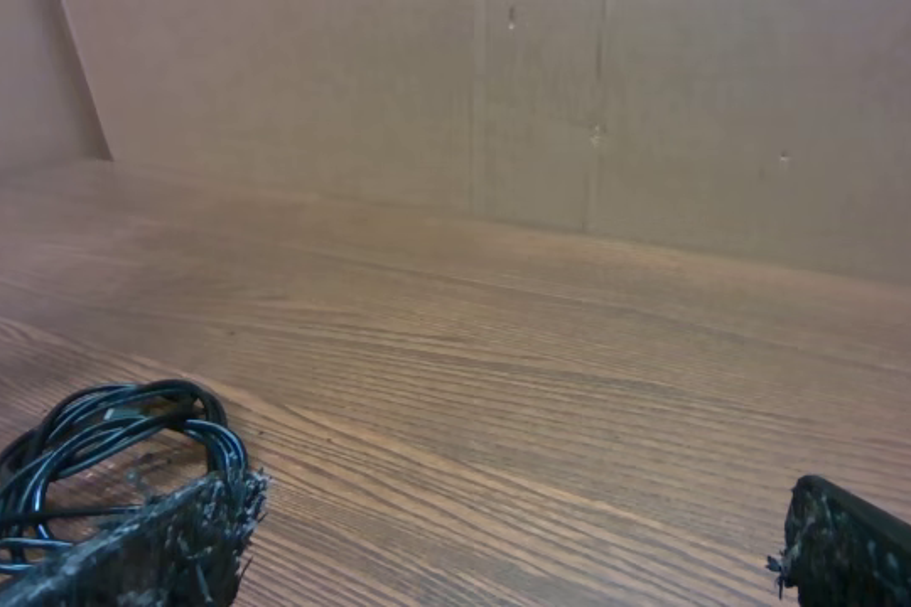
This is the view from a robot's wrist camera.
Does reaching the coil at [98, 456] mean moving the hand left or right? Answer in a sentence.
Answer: In this image, the coil at [98, 456] sits on the gripper's left.
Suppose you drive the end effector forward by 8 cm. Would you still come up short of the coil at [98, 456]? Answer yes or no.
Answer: Yes.
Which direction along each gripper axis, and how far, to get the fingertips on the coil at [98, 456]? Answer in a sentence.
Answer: Measured from the fingertips in the end effector's frame, the coil at [98, 456] lies 23.1 cm left, 12.7 cm down and 15.9 cm forward.
